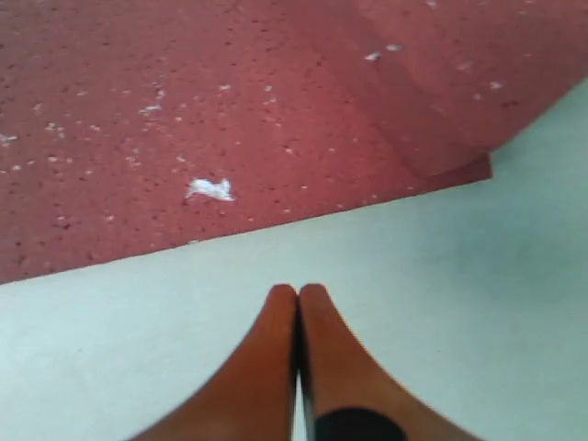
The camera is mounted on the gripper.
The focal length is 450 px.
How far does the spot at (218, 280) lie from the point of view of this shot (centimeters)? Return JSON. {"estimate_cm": 22.5}
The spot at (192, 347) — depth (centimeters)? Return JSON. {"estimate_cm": 22.1}
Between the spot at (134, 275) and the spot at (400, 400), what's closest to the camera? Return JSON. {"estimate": "spot at (400, 400)"}
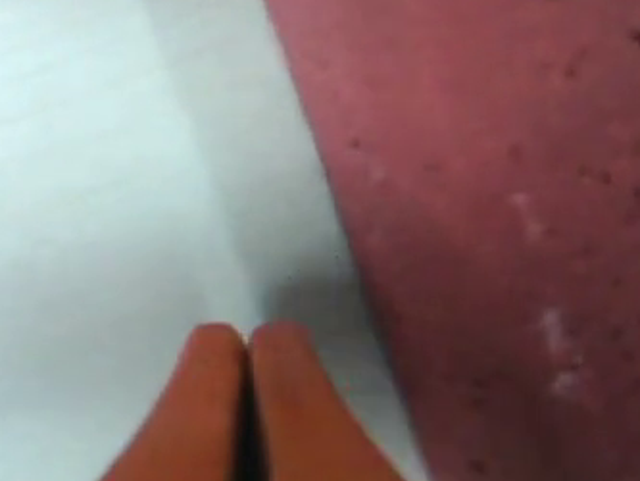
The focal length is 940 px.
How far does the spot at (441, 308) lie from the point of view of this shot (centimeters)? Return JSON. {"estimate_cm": 11.7}
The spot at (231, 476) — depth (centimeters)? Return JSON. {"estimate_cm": 8.6}
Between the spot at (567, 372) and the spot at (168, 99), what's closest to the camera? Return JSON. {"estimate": "spot at (567, 372)"}
